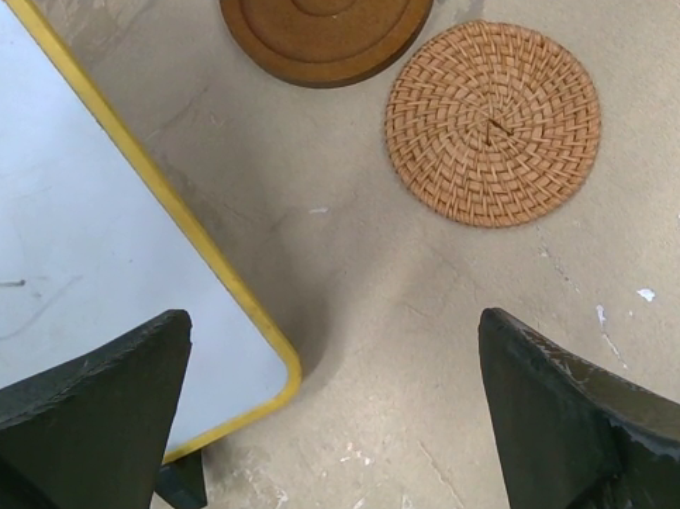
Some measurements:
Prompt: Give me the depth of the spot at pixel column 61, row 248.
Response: Estimated at 204 millimeters.

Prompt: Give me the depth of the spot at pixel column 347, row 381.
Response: Estimated at 267 millimeters.

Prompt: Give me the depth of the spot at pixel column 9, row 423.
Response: Estimated at 76 millimeters.

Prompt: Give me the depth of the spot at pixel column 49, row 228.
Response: Estimated at 201 millimeters.

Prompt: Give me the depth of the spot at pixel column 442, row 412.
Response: Estimated at 258 millimeters.

